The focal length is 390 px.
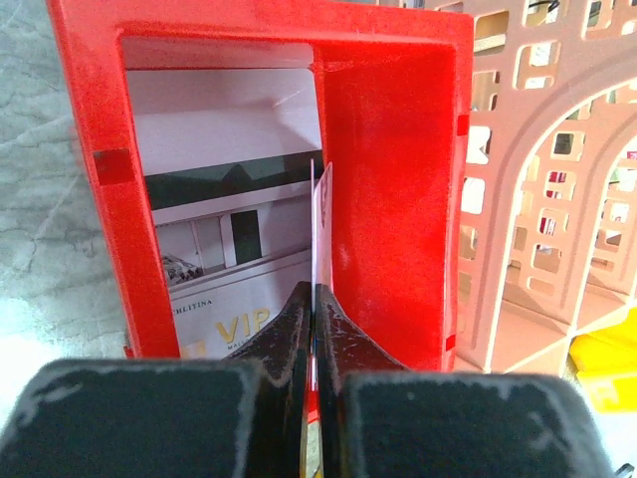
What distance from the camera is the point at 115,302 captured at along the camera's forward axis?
6.38 inches

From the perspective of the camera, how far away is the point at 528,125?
5.52 inches

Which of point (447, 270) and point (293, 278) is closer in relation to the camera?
point (447, 270)

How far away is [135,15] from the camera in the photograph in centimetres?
7.6

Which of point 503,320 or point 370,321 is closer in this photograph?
point 370,321

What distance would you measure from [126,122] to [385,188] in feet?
0.37

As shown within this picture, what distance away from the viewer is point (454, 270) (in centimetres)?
15.7

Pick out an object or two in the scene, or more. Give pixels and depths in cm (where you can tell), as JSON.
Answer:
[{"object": "red bin", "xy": [393, 209], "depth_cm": 16.8}, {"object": "thin white credit card", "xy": [320, 224]}]

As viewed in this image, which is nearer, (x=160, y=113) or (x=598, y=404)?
(x=160, y=113)

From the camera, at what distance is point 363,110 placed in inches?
6.53

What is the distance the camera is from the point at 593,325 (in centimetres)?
23.3

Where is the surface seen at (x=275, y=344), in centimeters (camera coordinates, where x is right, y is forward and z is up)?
(-1.0, 8.9, -2.3)

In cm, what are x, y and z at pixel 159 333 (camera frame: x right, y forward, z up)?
(-3.9, 9.6, -2.3)

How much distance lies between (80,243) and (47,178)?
0.03 m

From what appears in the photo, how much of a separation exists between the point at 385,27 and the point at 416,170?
5.7cm

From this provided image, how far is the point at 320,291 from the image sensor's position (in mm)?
131

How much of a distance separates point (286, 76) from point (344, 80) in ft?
0.08

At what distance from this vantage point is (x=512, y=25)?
0.14 metres
